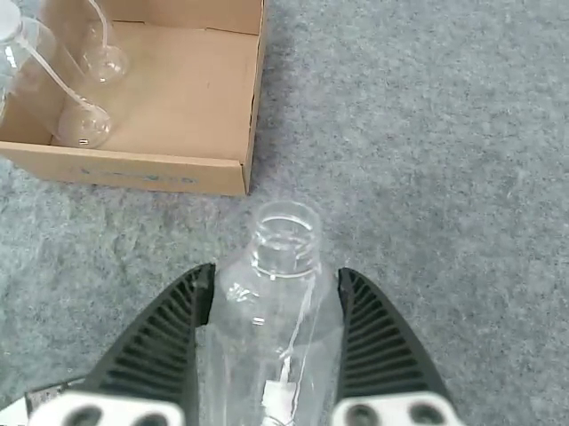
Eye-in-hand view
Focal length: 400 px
Q: How big is the depth gap between point [131, 43] and point [135, 178]? A rough figure will do.
A: 64 millimeters
Q: Point [500, 112] is how far from the camera? A rough figure will do.
A: 328 millimeters
Q: Camera-to-point [93, 71] range? A rough figure will do.
A: 327 millimeters
Q: What distance is there between point [131, 43] and point [388, 154]? A rough figure will do.
A: 234 millimeters
